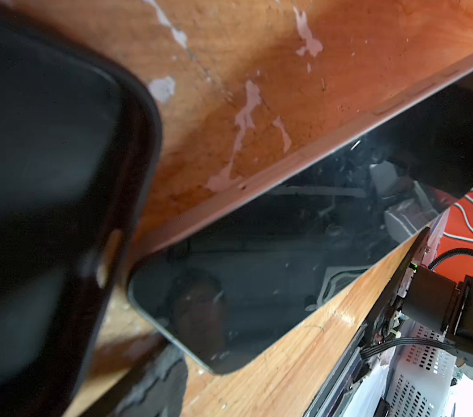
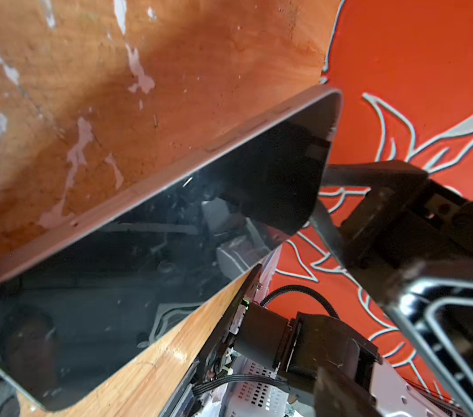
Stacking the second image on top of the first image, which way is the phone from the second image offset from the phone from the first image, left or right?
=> left
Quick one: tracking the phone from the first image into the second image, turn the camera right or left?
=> left
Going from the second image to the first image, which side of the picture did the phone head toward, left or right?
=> right
